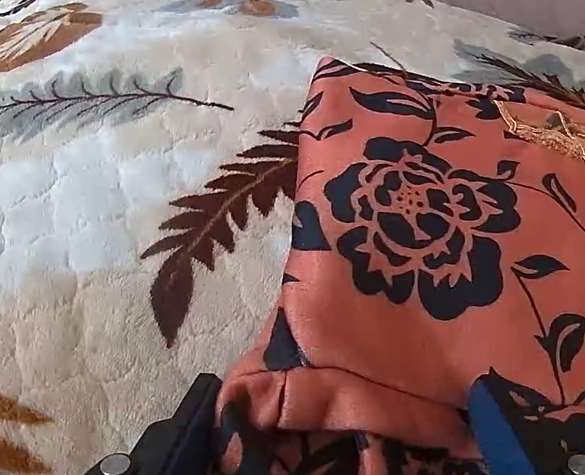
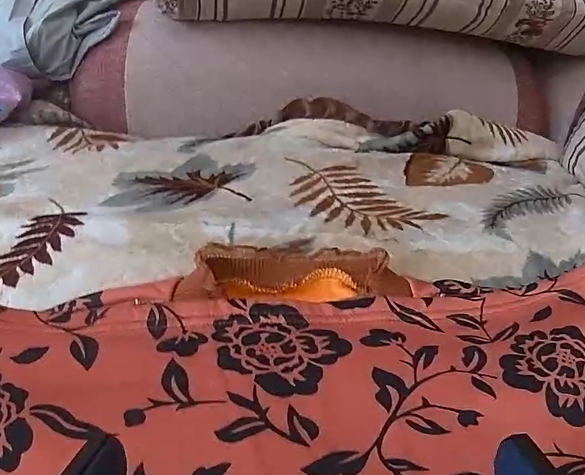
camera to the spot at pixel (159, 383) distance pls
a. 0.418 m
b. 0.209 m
b.
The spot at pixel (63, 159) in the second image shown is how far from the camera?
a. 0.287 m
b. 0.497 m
b.
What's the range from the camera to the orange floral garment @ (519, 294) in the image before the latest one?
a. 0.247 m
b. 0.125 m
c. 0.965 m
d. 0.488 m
b.
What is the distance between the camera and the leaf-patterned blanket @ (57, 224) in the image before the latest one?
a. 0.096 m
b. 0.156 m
b.
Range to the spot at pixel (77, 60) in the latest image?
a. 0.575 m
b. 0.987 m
a.
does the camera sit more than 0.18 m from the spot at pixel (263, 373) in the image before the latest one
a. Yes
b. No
b.
